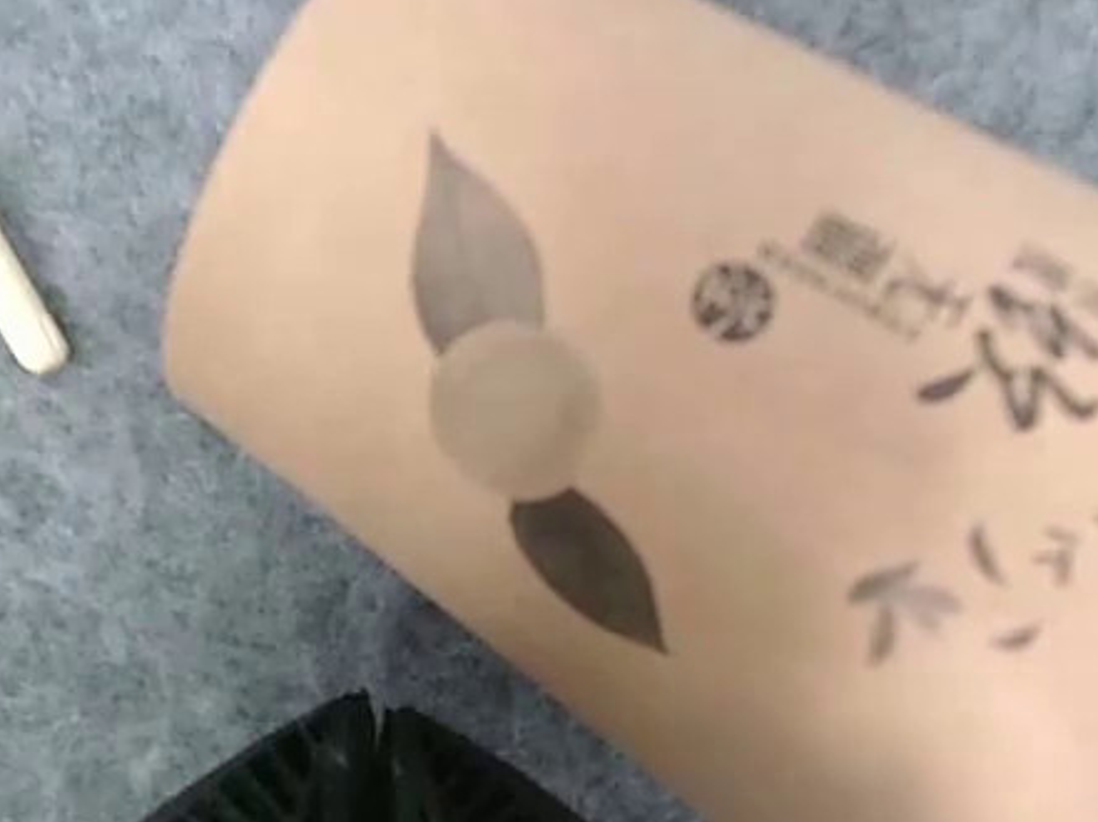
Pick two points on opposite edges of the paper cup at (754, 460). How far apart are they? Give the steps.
Actual span ≈ 5.7 cm
Endpoints: (618, 746), (923, 108)
Span in the image = √((923 − 618)² + (746 − 108)²) = 707 px
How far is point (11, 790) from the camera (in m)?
0.13
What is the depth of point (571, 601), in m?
0.09
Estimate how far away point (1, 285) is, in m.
0.13
